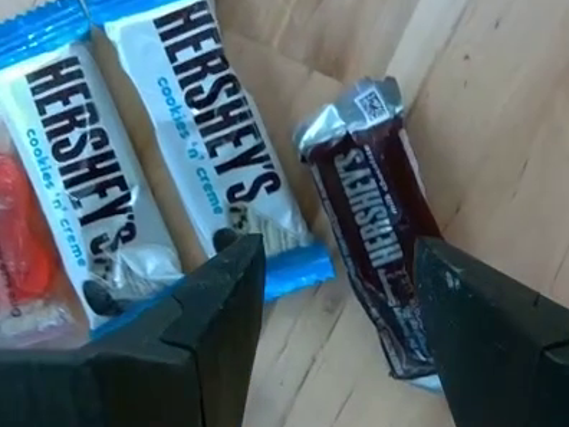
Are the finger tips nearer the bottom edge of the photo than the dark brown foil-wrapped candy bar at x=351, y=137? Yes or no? yes
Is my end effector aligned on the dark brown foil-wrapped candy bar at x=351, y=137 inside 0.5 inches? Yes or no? no
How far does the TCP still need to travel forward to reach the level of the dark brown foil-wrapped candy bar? 0.7 inches
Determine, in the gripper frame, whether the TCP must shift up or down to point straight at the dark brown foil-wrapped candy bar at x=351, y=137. up
